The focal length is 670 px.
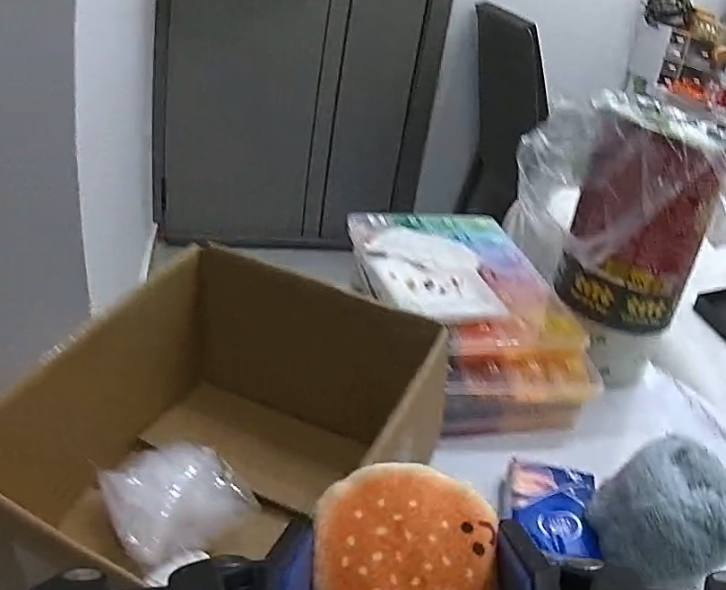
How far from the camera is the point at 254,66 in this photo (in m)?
1.752

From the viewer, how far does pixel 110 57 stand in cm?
106.5

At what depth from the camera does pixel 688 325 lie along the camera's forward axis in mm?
1085

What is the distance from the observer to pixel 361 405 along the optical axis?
37.8cm

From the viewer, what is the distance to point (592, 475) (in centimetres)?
37.2

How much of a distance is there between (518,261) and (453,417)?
0.525 ft

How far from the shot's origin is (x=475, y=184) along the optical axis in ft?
6.488

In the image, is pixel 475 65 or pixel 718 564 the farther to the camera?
pixel 475 65

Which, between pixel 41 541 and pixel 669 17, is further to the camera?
pixel 669 17

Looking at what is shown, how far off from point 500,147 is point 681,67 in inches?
24.99

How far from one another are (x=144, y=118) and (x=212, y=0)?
0.365 metres

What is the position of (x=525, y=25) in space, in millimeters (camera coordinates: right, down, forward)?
(367, -640, 1447)

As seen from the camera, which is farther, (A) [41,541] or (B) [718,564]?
(B) [718,564]

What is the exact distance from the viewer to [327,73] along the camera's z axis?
179.3 centimetres

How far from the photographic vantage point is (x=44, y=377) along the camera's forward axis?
0.903 ft

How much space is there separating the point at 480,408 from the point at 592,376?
0.081 metres

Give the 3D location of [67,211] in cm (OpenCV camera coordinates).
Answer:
(-43.9, -13.3, 92.3)
